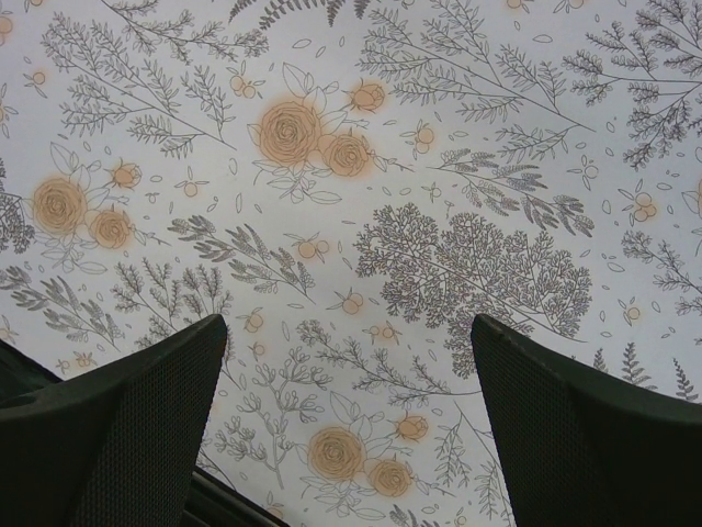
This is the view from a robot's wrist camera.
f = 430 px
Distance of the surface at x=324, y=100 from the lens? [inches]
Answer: around 11.0 inches
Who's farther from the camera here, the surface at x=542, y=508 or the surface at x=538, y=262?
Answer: the surface at x=538, y=262
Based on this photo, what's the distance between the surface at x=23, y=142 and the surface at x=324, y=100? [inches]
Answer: around 8.4 inches
